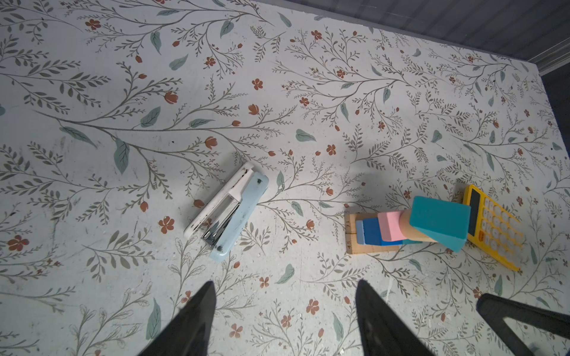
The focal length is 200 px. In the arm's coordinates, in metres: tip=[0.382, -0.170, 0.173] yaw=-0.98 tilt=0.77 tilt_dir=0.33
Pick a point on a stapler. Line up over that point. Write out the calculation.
Stapler: pixel (228, 212)
Where the gripper would land: (251, 260)
Error right in the image: about -0.030 m
Error up in the image: about 0.050 m
Image right, in the arm's axes = (cos(yaw), sin(yaw)) = (cos(-0.98), sin(-0.98)) = (0.557, -0.830)
Image up, in the arm's axes = (-sin(yaw), cos(yaw)) = (0.830, 0.557)
Move = error right * image right + error up * image up = -0.030 * (0.557, -0.830) + 0.050 * (0.830, 0.557) = (0.025, 0.053) m
Goal = tip + move = (0.382, -0.170) + (0.025, 0.053) = (0.407, -0.117) m
Length of the move = sqrt(0.025^2 + 0.053^2) = 0.059 m
Lined up before moving (within 0.02 m)? 0.059 >= 0.02, so no
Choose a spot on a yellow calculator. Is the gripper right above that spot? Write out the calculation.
Yellow calculator: pixel (493, 227)
Where the gripper would land: (251, 260)
Error right in the image: about 0.399 m
Error up in the image: about 0.036 m
Image right, in the arm's axes = (cos(yaw), sin(yaw)) = (cos(-0.98), sin(-0.98)) = (0.557, -0.830)
Image up, in the arm's axes = (-sin(yaw), cos(yaw)) = (0.830, 0.557)
Move = error right * image right + error up * image up = 0.399 * (0.557, -0.830) + 0.036 * (0.830, 0.557) = (0.252, -0.311) m
Goal = tip + move = (0.382, -0.170) + (0.252, -0.311) = (0.634, -0.481) m
Length of the move = sqrt(0.252^2 + (-0.311)^2) = 0.400 m
Lined up (within 0.02 m)? 0.400 >= 0.02, so no
